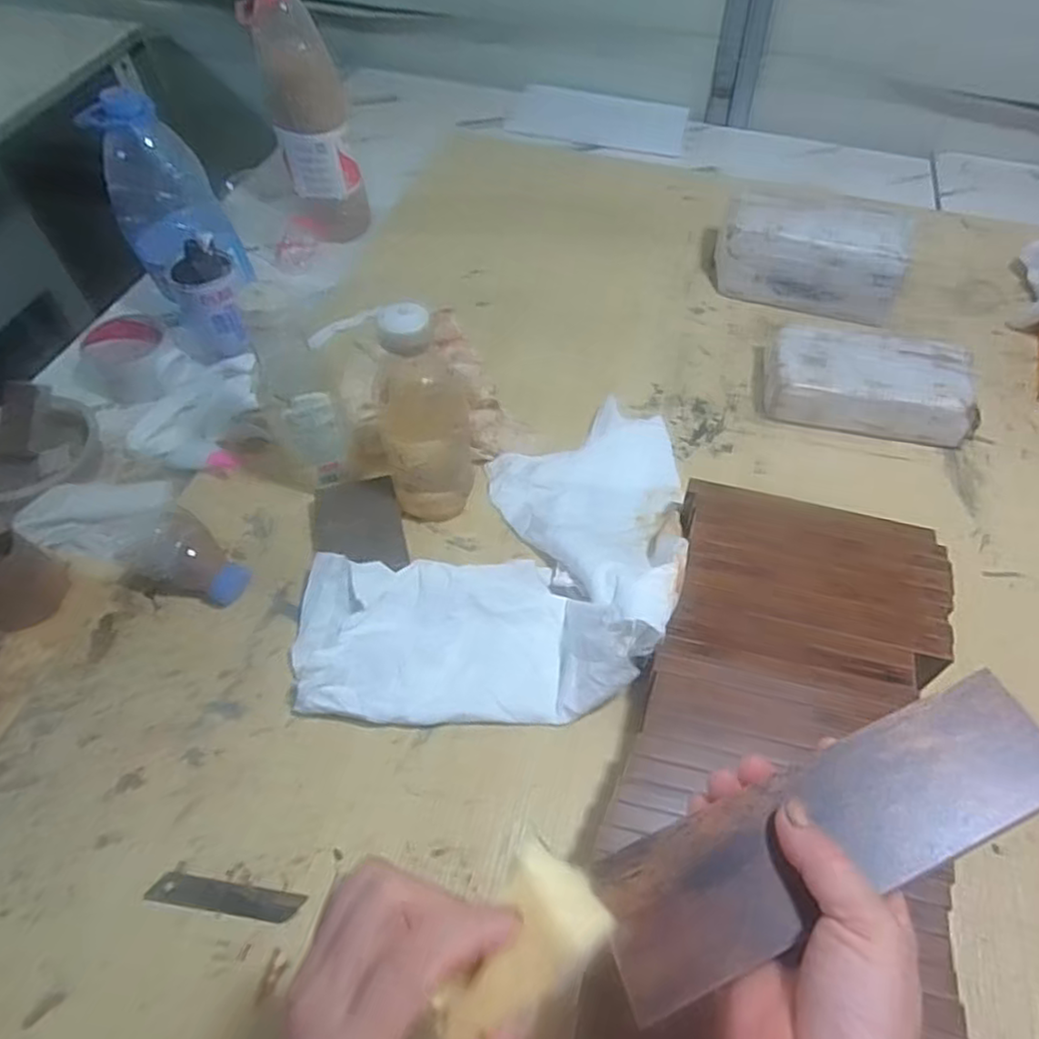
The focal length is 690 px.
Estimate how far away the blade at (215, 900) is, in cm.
44.9
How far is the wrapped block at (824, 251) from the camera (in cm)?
83.5
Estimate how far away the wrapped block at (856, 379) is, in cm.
74.6
